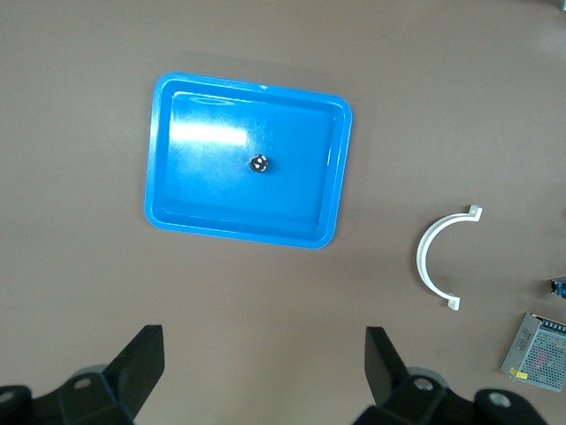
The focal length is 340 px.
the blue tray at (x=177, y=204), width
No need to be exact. About 33cm.
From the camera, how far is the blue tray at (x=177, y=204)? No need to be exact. About 61cm.
